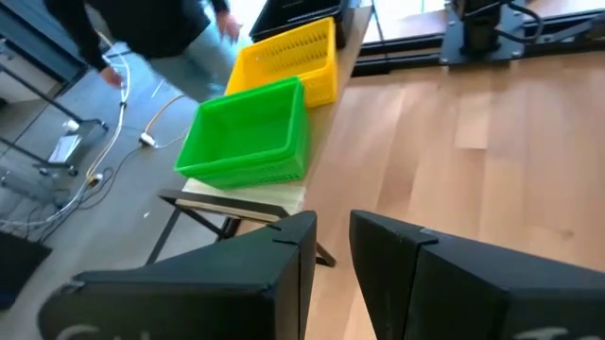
<question>In which horizontal direction in the image must the green basket at pixel 247,145 be moved to line up with the gripper?</question>
<answer>right</answer>
<question>To reach the green basket at pixel 247,145 in this image, which way should the yellow basket at pixel 297,53 go vertically?</question>
<answer>down</answer>
<question>Lateral alignment with the yellow basket at pixel 297,53: which direction should the gripper move?</question>
<answer>left</answer>
